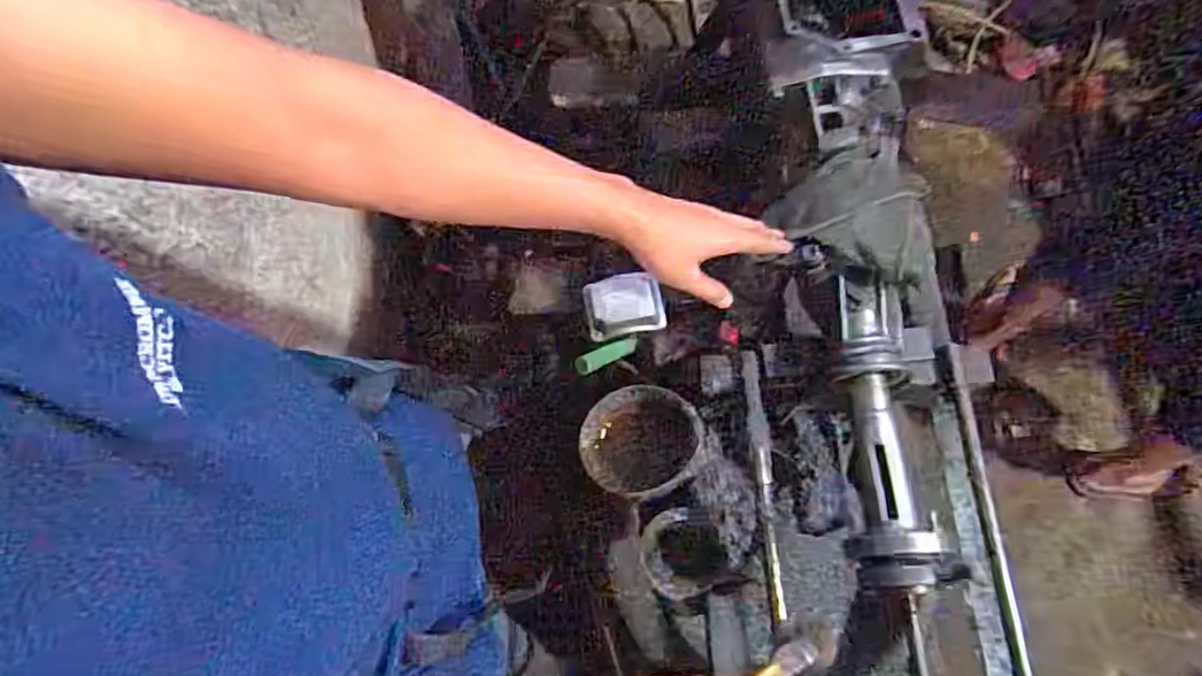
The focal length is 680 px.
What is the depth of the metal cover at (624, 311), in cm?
78.9
